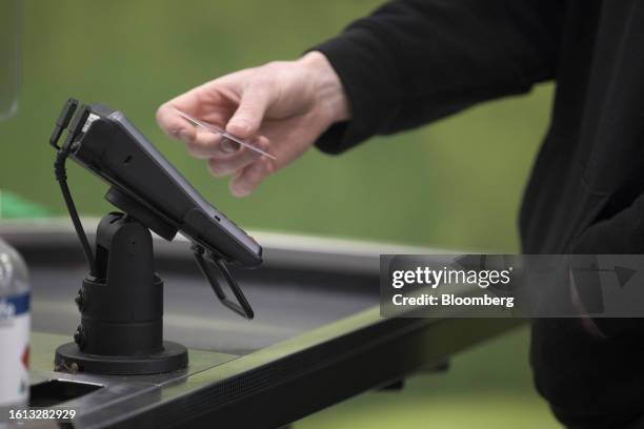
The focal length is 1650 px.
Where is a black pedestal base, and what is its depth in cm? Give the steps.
Pixel: (121, 363)
Edge pixels: (55, 362), (187, 361)
Apparent size = sqrt((187 - 55)^2 + (362 - 361)^2) = 132 px
Physical size: about 9.5 cm
Depth = focal length * physical size / apparent size = 1650 * 9.5 / 132 = 118.8 cm
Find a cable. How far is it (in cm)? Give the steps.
Pixel: (72, 207)
Edge pixels: (58, 150), (94, 276)
Apparent size = sqrt((94 - 58)^2 + (276 - 150)^2) = 131 px
Physical size: about 9.3 cm
Depth = focal length * physical size / apparent size = 1650 * 9.3 / 131 = 117.1 cm
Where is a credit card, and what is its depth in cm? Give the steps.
Pixel: (223, 134)
Edge pixels: (175, 109), (276, 158)
Apparent size = sqrt((276 - 175)^2 + (158 - 109)^2) = 112 px
Physical size: about 9.0 cm
Depth = focal length * physical size / apparent size = 1650 * 9.0 / 112 = 132.6 cm
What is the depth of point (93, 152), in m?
1.154
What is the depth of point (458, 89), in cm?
160.3
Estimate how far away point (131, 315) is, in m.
1.181
